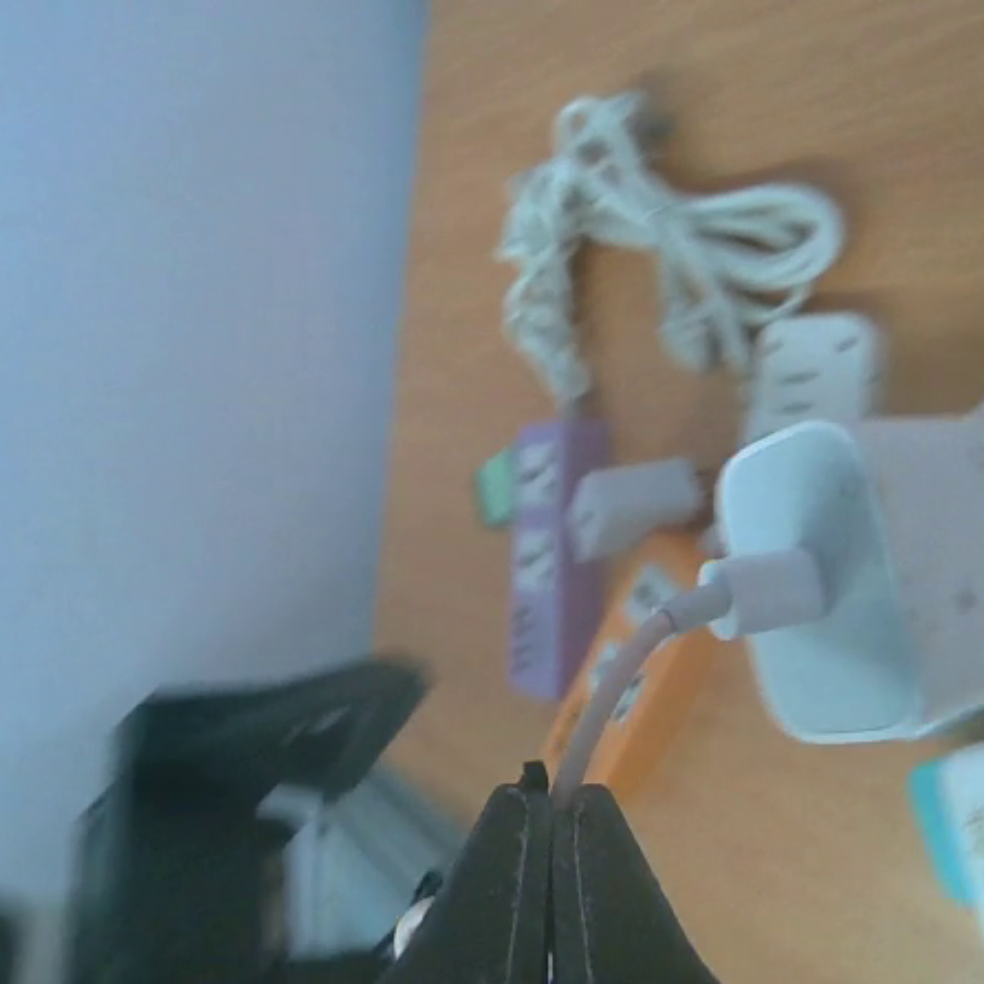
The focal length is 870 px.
Input: Is the white plug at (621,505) narrower than 0.06 meters or not?
Output: yes
Input: Determine whether the orange power strip at (654,705) must move left or right to become horizontally centred in the image.
Output: left
Input: In the image, to move the white plug to the orange power strip at (654,705), is the direction down or up?
Output: down
